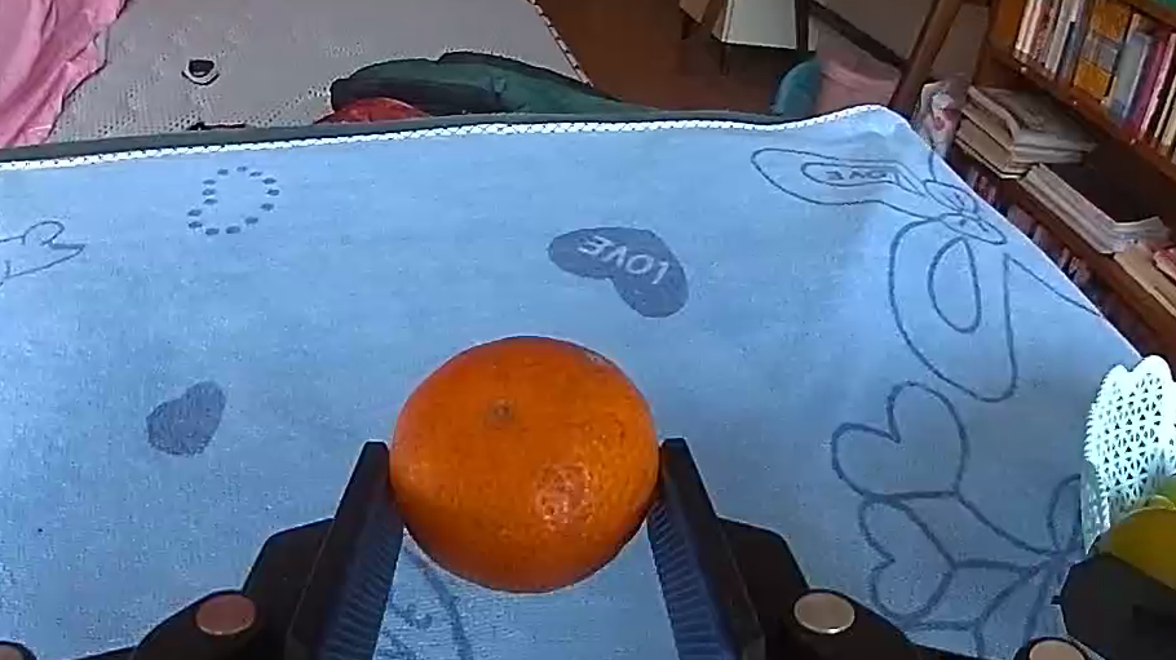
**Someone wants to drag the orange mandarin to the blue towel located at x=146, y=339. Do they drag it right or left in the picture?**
left

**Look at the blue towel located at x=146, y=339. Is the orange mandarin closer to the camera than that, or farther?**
closer

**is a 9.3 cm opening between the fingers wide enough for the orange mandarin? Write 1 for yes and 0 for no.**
1

